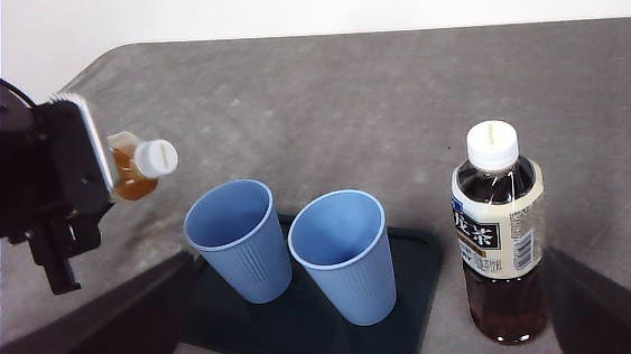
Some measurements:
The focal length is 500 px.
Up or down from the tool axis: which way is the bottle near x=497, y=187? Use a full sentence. In the gripper's frame, the vertical direction toward the bottle near x=497, y=187 is down.
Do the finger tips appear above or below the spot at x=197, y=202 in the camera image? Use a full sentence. In the camera image, the finger tips are below the spot at x=197, y=202.
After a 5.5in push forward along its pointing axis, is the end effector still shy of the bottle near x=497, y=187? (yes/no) yes
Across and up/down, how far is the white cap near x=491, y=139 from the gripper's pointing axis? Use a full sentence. The alignment correction needed for the white cap near x=491, y=139 in gripper coordinates is 3.0in right and 1.5in down.
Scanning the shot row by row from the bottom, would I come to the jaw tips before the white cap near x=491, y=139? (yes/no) Yes.
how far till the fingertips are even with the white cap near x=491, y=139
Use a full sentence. The axial distance from the jaws to the white cap near x=491, y=139 is 7.3in.
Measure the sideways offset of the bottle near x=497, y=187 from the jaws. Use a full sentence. The sideways correction needed to align the end effector with the bottle near x=497, y=187 is 3.2in right.
